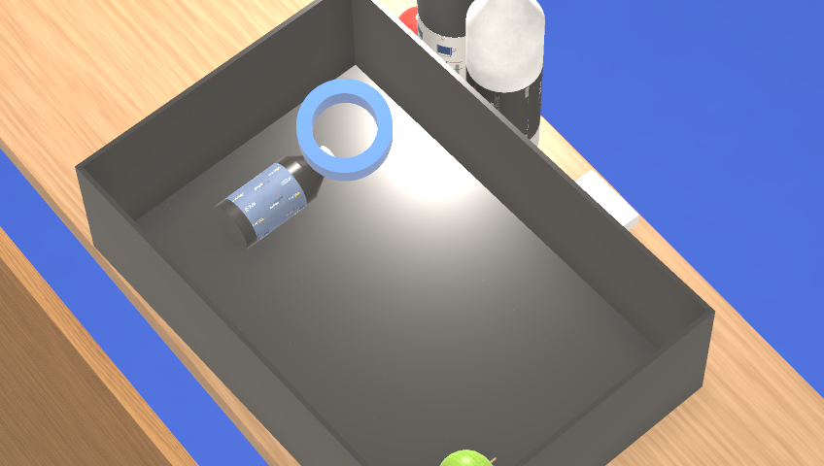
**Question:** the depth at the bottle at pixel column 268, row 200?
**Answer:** 2.86 m

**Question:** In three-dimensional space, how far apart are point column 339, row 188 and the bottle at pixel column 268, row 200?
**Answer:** 0.11 m

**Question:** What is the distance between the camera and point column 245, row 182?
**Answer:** 2.94 m

